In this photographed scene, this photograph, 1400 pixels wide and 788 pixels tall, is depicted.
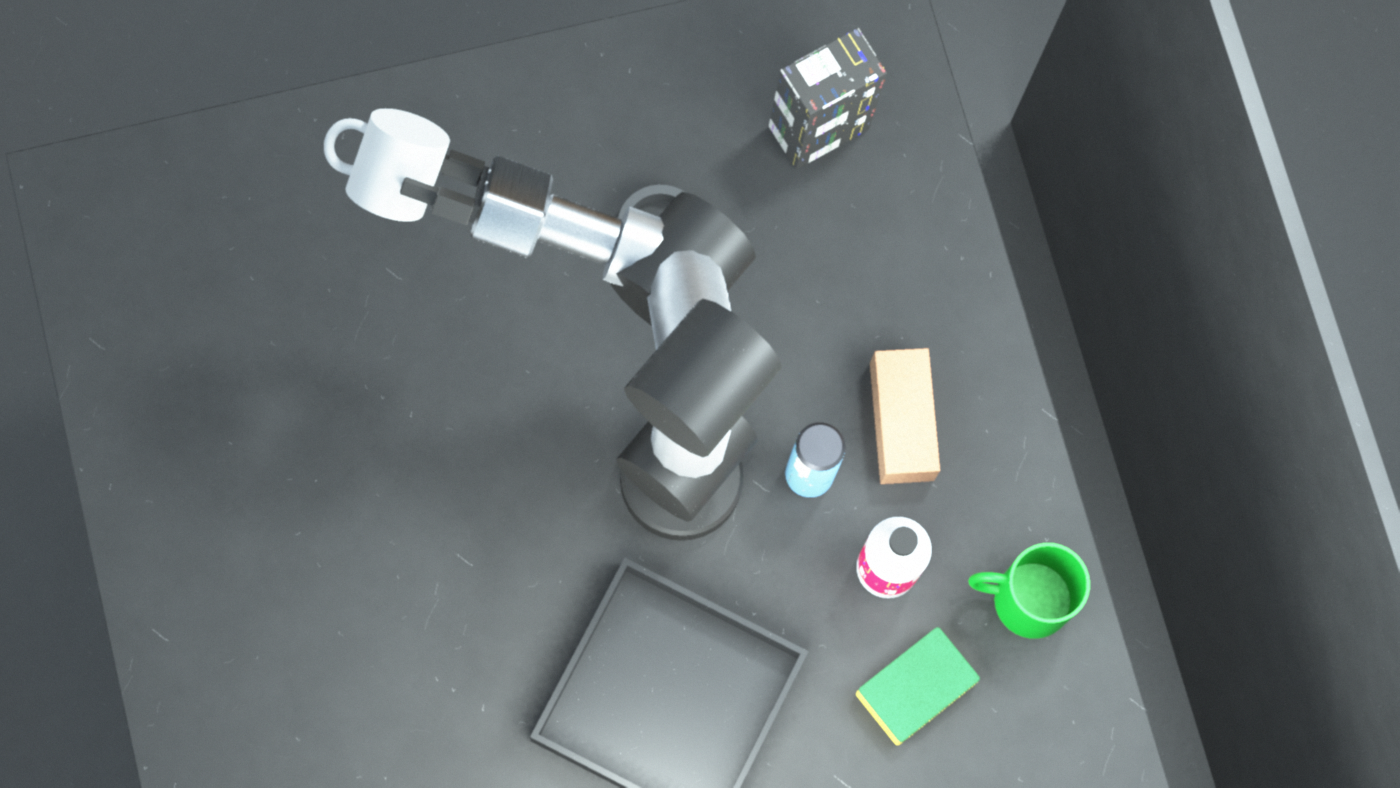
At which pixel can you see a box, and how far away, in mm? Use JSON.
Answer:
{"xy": [904, 416], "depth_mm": 2928}

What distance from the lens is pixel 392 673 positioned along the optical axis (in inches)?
113.32

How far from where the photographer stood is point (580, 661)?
2.89m

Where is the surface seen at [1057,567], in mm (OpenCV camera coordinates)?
(388, 188, 2920)

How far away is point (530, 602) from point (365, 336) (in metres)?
0.35

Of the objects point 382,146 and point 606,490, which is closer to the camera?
point 382,146

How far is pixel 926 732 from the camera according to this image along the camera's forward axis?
2891 mm

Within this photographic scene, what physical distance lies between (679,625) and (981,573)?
33.0cm

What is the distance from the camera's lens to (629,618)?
2903mm

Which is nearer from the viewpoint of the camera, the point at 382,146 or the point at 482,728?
the point at 382,146

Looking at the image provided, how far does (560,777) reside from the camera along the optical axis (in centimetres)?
285.9

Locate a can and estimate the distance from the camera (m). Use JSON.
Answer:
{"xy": [815, 459], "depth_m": 2.824}

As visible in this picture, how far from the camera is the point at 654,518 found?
290.0 centimetres

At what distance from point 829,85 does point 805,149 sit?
0.12 metres

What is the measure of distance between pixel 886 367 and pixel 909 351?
3.2 cm

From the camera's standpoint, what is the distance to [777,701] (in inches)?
112.38

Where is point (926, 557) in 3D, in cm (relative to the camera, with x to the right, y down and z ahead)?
(23.8, 17.2, 283.1)

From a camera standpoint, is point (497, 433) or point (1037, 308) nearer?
point (497, 433)

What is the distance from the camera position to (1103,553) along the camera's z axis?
3.73 m
